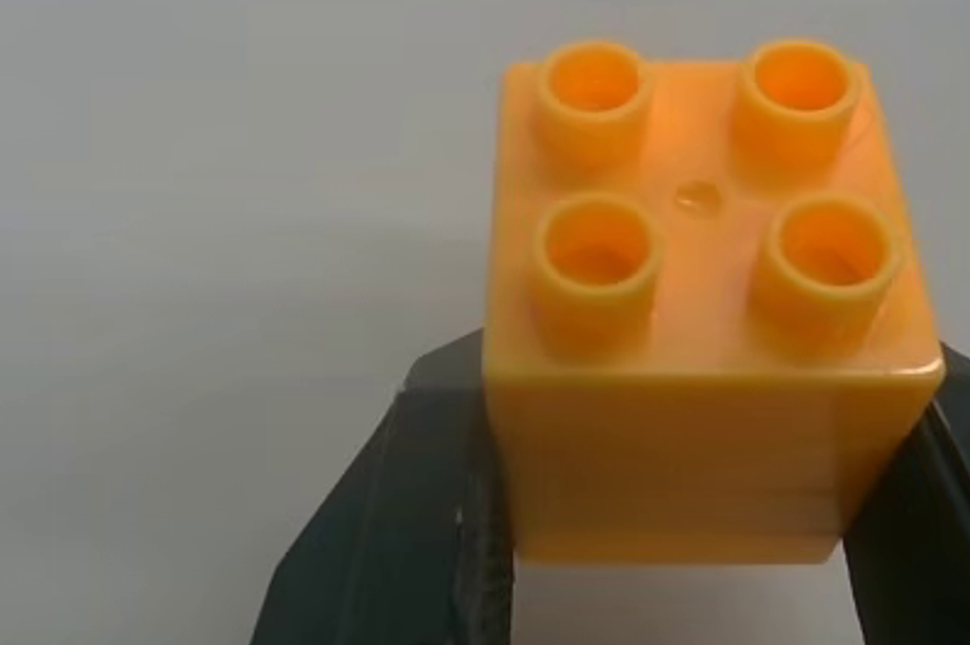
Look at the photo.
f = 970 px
Am I right that the orange-yellow cube is wider than 80 millimeters? Reply YES or NO.
NO
